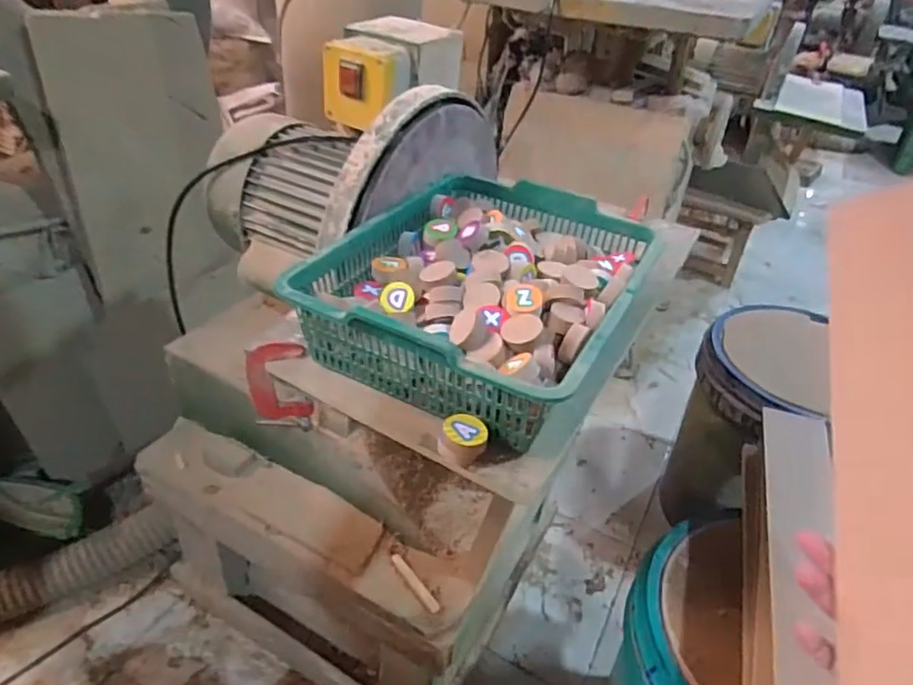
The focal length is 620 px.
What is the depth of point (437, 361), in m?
0.49
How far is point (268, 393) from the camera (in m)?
0.52
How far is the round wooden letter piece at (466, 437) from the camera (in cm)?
43.0
